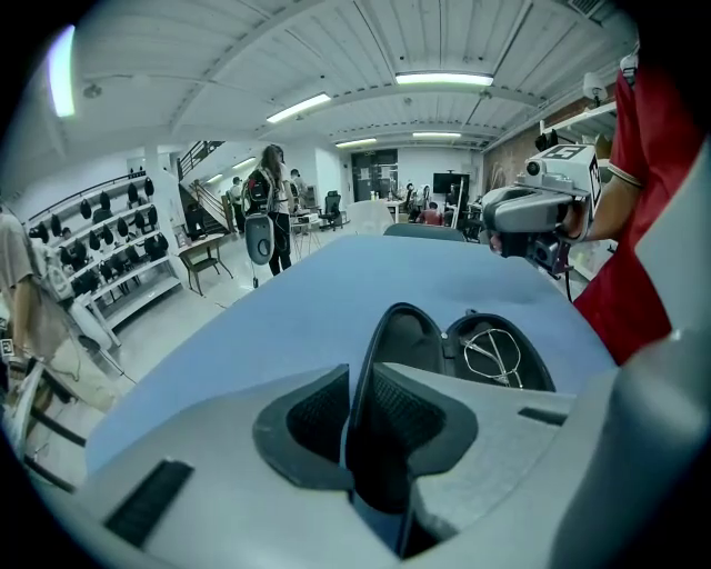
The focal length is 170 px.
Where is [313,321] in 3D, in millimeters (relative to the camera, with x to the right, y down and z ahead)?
(-62, 56, 232)

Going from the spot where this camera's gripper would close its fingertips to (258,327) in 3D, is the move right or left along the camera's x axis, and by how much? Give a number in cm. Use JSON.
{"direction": "left", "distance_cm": 15.3}

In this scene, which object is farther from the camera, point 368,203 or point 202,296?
point 202,296

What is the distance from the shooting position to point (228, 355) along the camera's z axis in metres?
0.175

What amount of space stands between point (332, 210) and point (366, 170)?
1.910 metres

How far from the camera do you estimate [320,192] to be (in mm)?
4675

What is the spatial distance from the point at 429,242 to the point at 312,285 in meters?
0.386

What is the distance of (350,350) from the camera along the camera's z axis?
18.7cm

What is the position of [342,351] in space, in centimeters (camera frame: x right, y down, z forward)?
(-1.7, 8.0, 18.6)

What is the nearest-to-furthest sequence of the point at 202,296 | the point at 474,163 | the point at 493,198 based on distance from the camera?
the point at 493,198 < the point at 202,296 < the point at 474,163

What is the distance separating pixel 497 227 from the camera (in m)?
0.128

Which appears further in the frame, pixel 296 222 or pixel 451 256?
pixel 296 222

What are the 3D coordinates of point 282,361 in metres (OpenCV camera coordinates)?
(-0.085, 0.091, 0.173)

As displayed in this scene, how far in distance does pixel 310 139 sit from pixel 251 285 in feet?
14.610

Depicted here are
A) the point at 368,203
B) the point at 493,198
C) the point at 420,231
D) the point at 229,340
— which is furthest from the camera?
the point at 368,203

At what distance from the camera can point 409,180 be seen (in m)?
5.129

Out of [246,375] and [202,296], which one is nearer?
[246,375]

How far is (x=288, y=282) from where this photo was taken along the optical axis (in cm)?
32.9

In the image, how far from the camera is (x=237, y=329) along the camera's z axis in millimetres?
215

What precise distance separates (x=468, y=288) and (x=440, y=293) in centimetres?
6.3

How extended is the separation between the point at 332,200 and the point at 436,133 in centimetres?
352.3

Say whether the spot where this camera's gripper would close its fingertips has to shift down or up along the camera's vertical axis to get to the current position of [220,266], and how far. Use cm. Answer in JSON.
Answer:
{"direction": "up", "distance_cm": 37.5}

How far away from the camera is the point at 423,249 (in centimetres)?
45.1

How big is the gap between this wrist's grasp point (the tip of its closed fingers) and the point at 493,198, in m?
0.213

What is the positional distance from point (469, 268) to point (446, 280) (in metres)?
0.094

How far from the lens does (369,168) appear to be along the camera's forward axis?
5.052 meters

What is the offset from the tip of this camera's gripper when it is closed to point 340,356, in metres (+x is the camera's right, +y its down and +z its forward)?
(-0.027, 0.030, 0.071)
